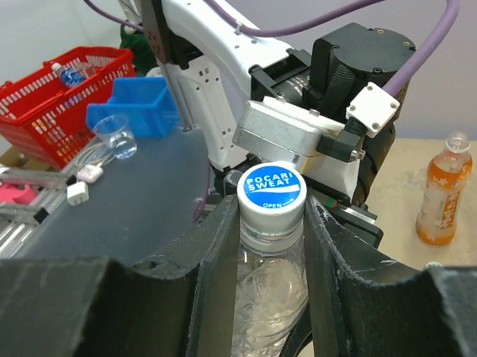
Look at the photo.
### Tell me how long the cap @ column 272, row 189 is, end to end. Answer in inches.
approx. 1.5 inches

### I want to know how far the bottle @ column 449, row 168 is from the camera. Answer in inches.
approx. 18.4 inches

### How wide does the cap @ column 272, row 189 measure? Answer in inches.
approx. 1.0 inches

### Estimate how far from the lens the cap @ column 272, row 189 is. Answer in inches.
approx. 5.2 inches

